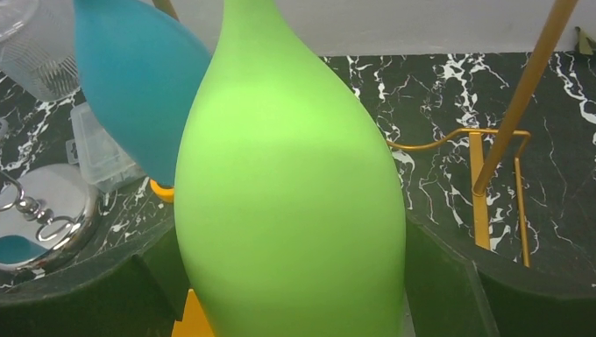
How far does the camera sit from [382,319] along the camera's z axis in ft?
0.385

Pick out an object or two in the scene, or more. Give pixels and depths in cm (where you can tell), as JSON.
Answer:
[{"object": "green wine glass", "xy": [290, 220]}, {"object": "gold rack", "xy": [535, 71], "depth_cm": 23.0}]

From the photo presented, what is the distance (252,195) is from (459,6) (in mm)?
486

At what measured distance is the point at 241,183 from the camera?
90 mm

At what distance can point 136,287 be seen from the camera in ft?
0.297

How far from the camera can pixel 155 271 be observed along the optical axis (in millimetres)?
101

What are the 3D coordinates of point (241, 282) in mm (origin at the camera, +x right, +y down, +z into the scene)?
(-15, 29, 97)

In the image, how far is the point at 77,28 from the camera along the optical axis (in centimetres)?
18.7

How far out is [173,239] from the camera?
11.5cm

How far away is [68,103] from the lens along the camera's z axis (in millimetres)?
590

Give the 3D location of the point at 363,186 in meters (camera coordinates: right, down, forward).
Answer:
(0.017, 0.005, 0.099)

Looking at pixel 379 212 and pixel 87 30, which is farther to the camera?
pixel 87 30

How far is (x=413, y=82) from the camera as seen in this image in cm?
50.0

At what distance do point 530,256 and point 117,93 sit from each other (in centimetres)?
37.4

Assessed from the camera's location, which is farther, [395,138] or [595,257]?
[395,138]

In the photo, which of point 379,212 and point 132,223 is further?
point 132,223

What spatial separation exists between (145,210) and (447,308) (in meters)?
0.426

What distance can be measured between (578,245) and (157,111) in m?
0.388
